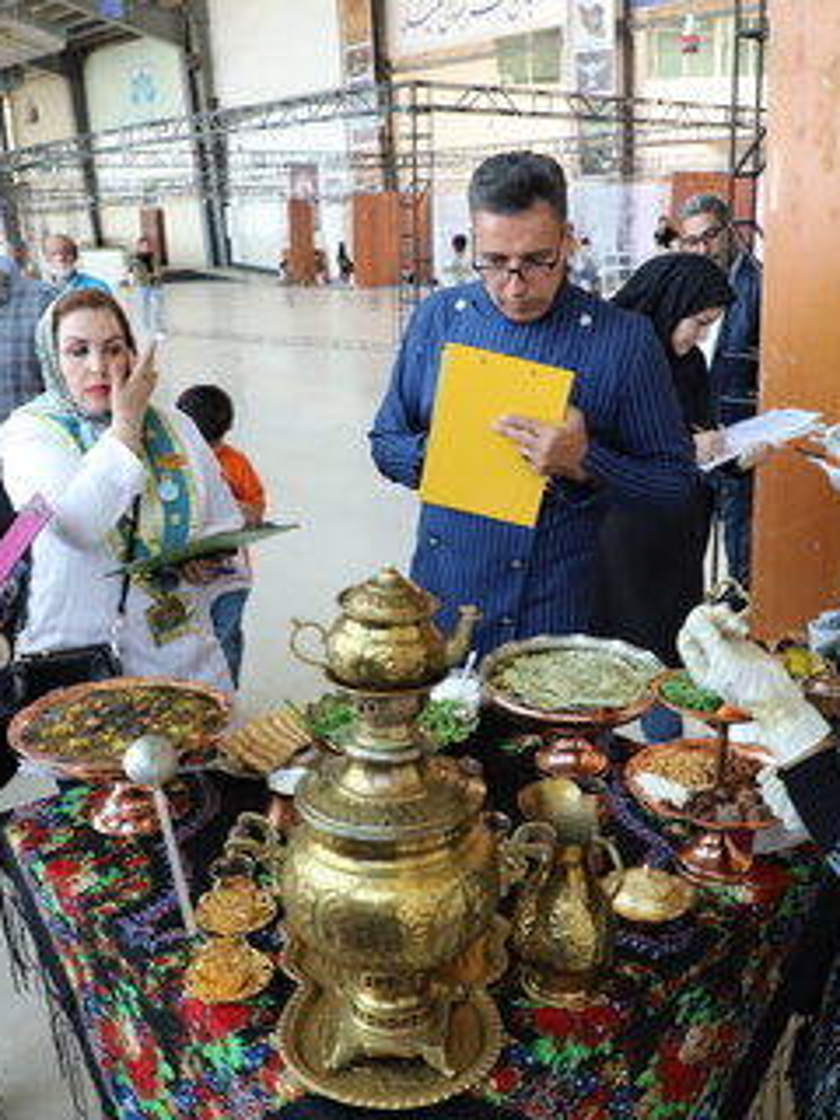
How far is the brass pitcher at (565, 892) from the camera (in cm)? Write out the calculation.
Endpoints: (566, 778), (564, 1009)
Physical span ≈ 24.1 cm
Apparent span = √((566 − 564)² + (1009 − 778)²) = 231 px
Focal length ≈ 990 px
Distance from the camera = focal length × physical span / apparent span = 990 × 24.1 / 231 = 103.3 cm
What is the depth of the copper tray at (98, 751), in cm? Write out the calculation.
Endpoints: (8, 725), (228, 724)
Physical span ≈ 31.2 cm
Apparent span = √((228 − 8)² + (725 − 724)²) = 220 px
Distance from the camera = focal length × physical span / apparent span = 990 × 31.2 / 220 = 140.4 cm
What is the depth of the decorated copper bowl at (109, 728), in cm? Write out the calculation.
Endpoints: (9, 744), (231, 710)
Physical span ≈ 34.5 cm
Apparent span = √((231 − 9)² + (744 − 710)²) = 225 px
Distance from the camera = focal length × physical span / apparent span = 990 × 34.5 / 225 = 151.8 cm
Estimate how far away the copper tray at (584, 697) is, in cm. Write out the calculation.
Endpoints: (479, 669), (666, 669)
Physical span ≈ 28.7 cm
Apparent span = 666 − 479 = 187 px
Distance from the camera = focal length × physical span / apparent span = 990 × 28.7 / 187 = 151.9 cm
